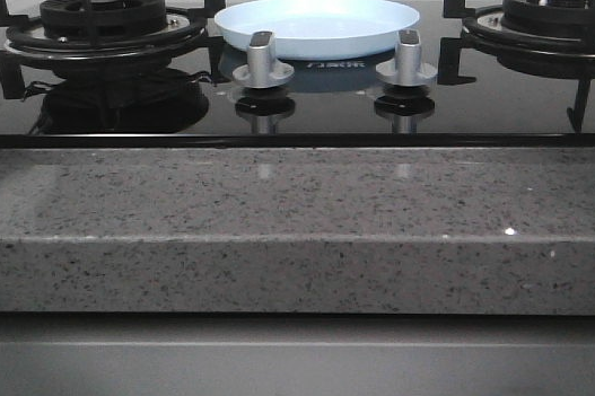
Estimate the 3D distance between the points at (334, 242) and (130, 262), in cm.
8.8
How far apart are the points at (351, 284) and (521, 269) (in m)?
0.07
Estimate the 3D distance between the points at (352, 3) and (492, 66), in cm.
32.6
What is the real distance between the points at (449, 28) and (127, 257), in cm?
65.6
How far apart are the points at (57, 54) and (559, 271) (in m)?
0.41
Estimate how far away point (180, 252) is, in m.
0.24
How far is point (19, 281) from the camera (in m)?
0.24
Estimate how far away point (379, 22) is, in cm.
55.7
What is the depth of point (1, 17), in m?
0.51
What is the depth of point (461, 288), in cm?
24.1
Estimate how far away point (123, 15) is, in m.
0.48
